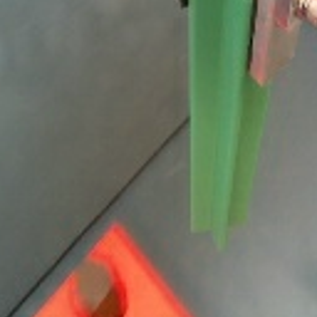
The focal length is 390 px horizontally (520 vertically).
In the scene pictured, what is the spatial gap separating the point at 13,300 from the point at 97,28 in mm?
225

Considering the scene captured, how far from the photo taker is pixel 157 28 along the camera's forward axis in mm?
456

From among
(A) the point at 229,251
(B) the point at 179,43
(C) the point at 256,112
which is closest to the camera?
(C) the point at 256,112

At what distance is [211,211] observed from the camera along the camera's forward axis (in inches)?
8.84

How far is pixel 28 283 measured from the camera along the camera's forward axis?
1.379ft

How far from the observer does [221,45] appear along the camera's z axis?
0.144 m

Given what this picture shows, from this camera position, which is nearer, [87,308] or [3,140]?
[87,308]

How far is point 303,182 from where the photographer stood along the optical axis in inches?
17.43

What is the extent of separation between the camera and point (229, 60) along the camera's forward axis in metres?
0.142

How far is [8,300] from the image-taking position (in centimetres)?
41.3

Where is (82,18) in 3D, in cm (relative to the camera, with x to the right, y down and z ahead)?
(-8.1, -11.3, 41.9)

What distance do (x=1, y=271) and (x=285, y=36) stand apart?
0.362 m

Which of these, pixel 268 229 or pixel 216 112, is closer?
pixel 216 112

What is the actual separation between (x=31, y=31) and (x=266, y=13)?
333 mm

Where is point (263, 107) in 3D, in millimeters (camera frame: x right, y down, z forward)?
(46, -17, 165)

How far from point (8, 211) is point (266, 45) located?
34.3cm

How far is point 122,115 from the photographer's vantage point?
44.8 cm
